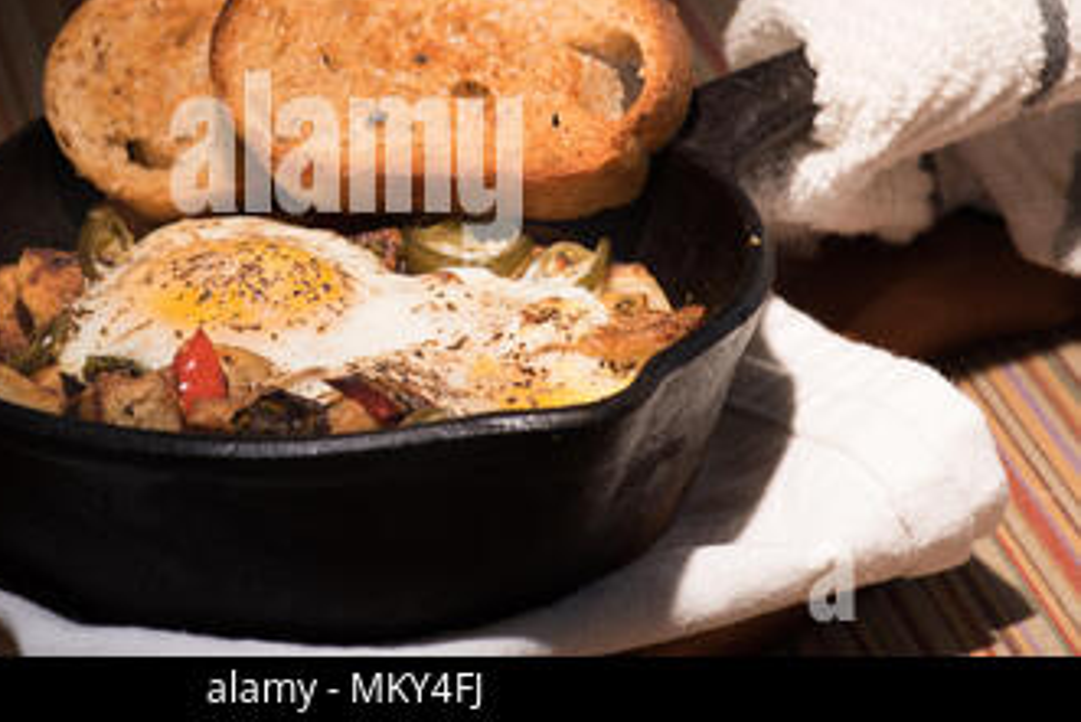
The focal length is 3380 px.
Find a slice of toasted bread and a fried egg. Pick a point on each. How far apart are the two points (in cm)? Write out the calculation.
Slice of toasted bread: pixel (465, 44), depth ≈ 66.9 cm
Fried egg: pixel (341, 315), depth ≈ 63.8 cm
Offset across the image ≈ 5.8 cm
Depth offset = 66.9 − 63.8 = 3.1 cm
Total distance = √(offset across the image² + depth offset²) = √(5.8² + 3.1²) = 6.6 cm
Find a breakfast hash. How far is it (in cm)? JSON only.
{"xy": [308, 328], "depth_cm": 63.3}
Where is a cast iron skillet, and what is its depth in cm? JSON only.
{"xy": [318, 491], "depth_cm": 57.8}
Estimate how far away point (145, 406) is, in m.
0.602
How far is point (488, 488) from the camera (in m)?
0.587
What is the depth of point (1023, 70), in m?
0.686
